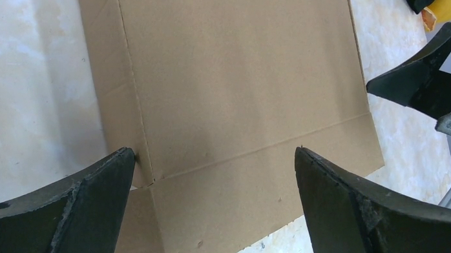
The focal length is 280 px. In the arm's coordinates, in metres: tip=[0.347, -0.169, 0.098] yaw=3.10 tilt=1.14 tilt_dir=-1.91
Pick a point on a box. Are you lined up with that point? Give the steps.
Box: at (223, 46)
Spot straight below the gripper: (195, 156)
Offset right in the picture ≈ 0.020 m
Offset up in the picture ≈ 0.075 m
Picture right, in the arm's axes = (cos(yaw), sin(yaw)) = (cos(3.10), sin(3.10)) = (-0.999, 0.042)
Picture up, in the arm's axes = (-sin(yaw), cos(yaw)) = (-0.042, -0.999)
Move = offset right × picture right + offset up × picture up = 0.020 × (-0.999, 0.042) + 0.075 × (-0.042, -0.999) = (-0.023, -0.074) m
Target = tip + move = (0.347, -0.169) + (-0.023, -0.074) = (0.324, -0.243) m
Distance to move = √((-0.023)² + (-0.074)²) = 0.077 m
Lined up (within 0.02 m)? 0.077 ≥ 0.02, so no
